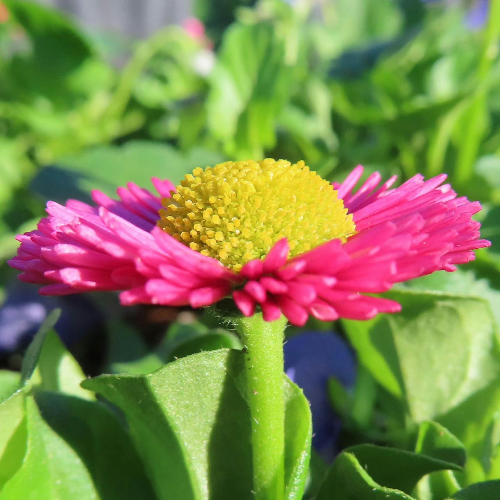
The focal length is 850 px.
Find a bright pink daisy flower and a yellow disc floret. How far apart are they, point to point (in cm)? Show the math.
Bright pink daisy flower: at (254, 240), depth ≈ 7.1 cm
Yellow disc floret: at (254, 211), depth ≈ 7.2 cm
Difference across the image ≈ 0.2 cm
Depth difference = 7.2 - 7.1 = 0.1 cm
Distance = √(difference across the image² + depth difference²) = √(0.2² + 0.1²) = 0.2 cm
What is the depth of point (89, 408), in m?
0.078
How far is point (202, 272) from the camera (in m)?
0.065
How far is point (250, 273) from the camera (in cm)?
6.5
